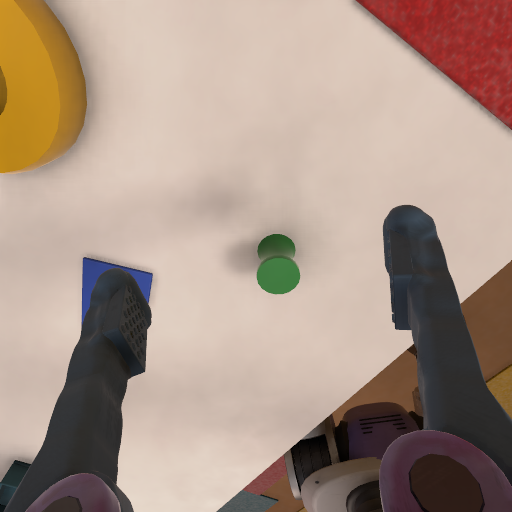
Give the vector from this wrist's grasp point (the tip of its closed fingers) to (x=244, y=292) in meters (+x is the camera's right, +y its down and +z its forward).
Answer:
(-0.010, 0.024, 0.120)

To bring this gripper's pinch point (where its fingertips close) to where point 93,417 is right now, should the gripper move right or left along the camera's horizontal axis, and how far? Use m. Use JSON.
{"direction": "left", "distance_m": 0.041}

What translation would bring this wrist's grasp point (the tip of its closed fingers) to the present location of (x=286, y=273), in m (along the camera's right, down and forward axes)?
(0.019, 0.007, 0.070)

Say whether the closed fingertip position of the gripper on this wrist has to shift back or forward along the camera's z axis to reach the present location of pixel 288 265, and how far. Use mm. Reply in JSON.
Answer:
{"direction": "forward", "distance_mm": 67}

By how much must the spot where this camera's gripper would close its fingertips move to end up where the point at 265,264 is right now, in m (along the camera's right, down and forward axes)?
(0.005, 0.001, 0.067)

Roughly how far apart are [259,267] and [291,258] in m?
0.025

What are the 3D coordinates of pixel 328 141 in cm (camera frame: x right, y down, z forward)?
(4.4, -7.0, 19.7)

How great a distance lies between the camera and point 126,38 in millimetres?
173

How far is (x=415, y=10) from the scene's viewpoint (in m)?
0.162

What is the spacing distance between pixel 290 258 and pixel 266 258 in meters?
0.015

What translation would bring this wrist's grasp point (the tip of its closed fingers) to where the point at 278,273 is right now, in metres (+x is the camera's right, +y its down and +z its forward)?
(0.014, 0.007, 0.070)

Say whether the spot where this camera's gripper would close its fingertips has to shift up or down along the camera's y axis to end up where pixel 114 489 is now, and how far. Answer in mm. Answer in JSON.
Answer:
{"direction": "down", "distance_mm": 43}

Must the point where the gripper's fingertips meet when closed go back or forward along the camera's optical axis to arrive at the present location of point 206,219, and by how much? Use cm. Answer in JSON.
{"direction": "forward", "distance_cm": 8.9}

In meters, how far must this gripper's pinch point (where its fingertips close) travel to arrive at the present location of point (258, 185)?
0.091

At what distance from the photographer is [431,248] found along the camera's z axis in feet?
0.329

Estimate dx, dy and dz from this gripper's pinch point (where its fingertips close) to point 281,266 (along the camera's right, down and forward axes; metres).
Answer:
(0.015, 0.002, 0.067)

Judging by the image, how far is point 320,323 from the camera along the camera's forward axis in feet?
0.886

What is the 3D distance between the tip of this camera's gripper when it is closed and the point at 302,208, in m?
0.096

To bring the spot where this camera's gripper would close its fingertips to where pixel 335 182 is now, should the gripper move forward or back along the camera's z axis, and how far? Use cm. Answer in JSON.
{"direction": "forward", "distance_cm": 7.4}

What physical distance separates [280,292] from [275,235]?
1.64 inches
